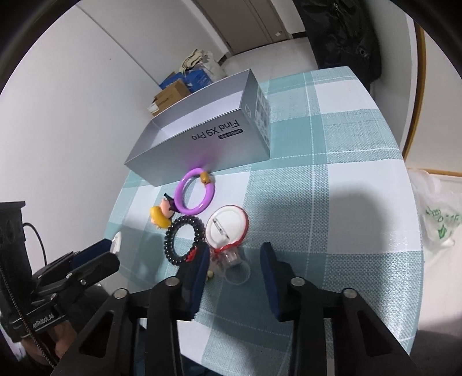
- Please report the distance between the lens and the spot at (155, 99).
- 1.022 m
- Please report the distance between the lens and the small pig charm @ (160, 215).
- 0.183 m
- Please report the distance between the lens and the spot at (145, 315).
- 0.063 m
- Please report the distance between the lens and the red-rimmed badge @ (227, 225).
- 0.151 m
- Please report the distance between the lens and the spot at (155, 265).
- 0.175 m
